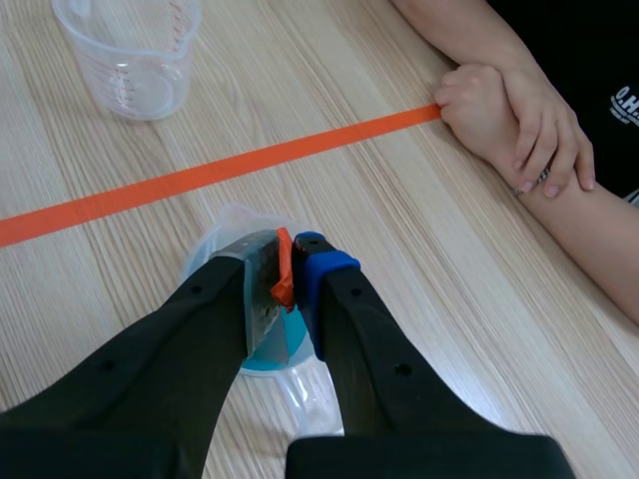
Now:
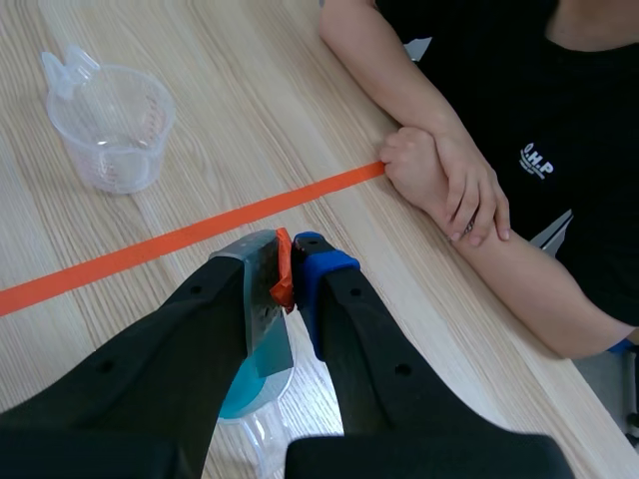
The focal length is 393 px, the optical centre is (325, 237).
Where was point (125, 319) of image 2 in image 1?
[142, 261]
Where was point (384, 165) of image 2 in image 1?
[440, 108]
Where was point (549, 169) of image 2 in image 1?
out of view
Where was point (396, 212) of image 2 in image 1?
[454, 160]
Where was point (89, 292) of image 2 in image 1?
[102, 228]
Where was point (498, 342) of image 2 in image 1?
[576, 313]
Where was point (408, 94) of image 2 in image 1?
[470, 24]
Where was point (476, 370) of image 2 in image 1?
[552, 344]
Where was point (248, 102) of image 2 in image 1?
[285, 34]
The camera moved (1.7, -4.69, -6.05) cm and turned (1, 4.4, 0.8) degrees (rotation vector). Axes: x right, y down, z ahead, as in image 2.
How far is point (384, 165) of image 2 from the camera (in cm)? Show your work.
Same point in image 1: (440, 108)
Lens distortion: small
Corrected for the turn = (440, 108) rotated by (-1, -4.4, -0.8) degrees = (406, 117)
Disparity in y = 117 - 165 = -48 px
Pixels from centre = 117 - 237 = -120 px
Depth = (focal length * move down - pixels from centre * move ahead) / disparity = (393 * (-4.69) - (-120) * (-6.05)) / (-48) = (-1843.17 - 726) / (-48) = -2569.17 / (-48) = 53.5 cm
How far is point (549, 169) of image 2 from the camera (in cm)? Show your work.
Same point in image 1: out of view, so can't triangulate
Depth by eye: about 50.5 cm
